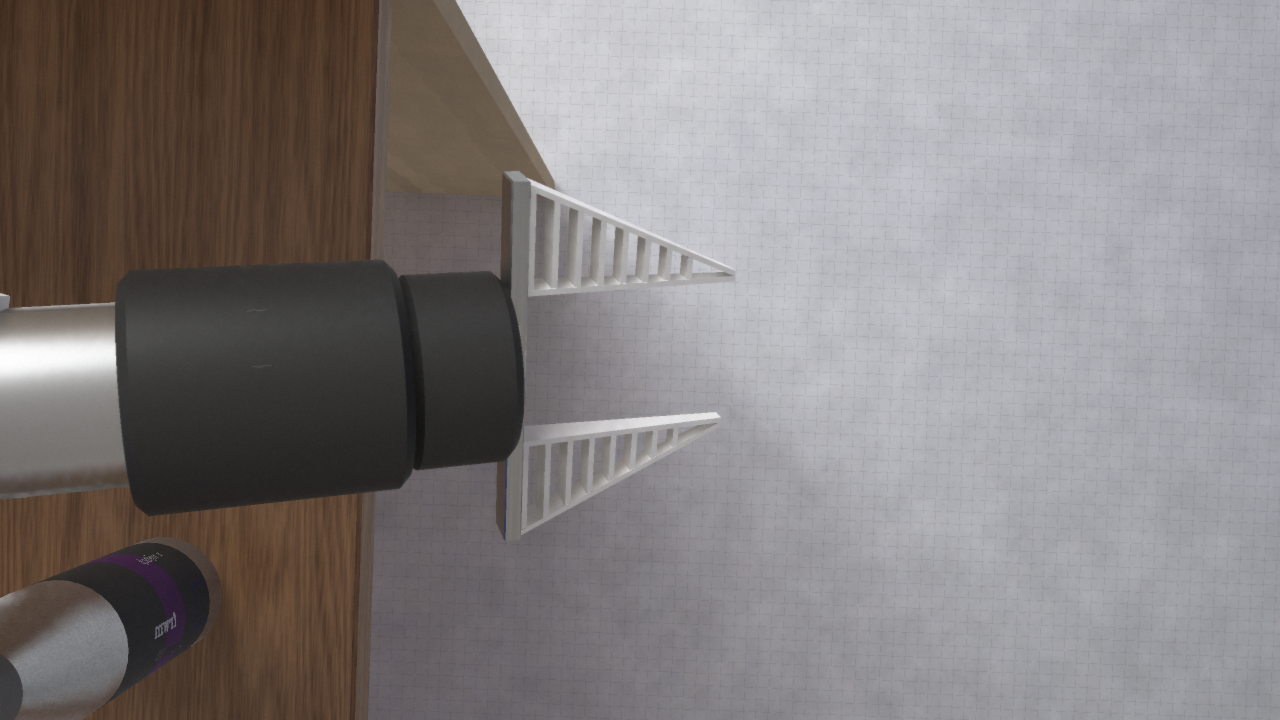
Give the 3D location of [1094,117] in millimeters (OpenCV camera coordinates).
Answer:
(559, -298, 1399)

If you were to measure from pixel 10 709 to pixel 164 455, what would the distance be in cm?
13.4

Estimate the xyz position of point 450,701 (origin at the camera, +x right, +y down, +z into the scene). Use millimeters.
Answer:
(-235, 424, 1412)

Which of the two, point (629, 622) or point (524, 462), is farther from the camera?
point (629, 622)

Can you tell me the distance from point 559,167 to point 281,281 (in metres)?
1.10

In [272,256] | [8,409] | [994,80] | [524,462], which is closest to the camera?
[8,409]

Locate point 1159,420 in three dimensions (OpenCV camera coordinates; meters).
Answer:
(0.642, 0.075, 1.405)

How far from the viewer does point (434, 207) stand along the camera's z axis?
1.40 meters

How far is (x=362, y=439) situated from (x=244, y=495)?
0.04 metres

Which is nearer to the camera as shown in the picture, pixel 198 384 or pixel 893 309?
pixel 198 384

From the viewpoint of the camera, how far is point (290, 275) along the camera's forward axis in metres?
0.33

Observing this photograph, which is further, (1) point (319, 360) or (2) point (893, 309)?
(2) point (893, 309)

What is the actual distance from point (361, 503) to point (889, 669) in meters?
1.04

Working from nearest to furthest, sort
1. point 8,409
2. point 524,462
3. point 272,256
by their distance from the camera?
point 8,409 < point 524,462 < point 272,256

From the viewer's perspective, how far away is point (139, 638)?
0.44 metres

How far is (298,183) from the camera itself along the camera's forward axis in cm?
51.9

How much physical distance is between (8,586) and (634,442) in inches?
12.81

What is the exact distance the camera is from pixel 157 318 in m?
0.30

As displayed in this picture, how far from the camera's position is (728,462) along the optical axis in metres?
1.41

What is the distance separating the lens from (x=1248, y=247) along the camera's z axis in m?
1.40

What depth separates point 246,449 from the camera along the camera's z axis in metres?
0.31

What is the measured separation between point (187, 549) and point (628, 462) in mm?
238

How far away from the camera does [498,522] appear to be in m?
0.39
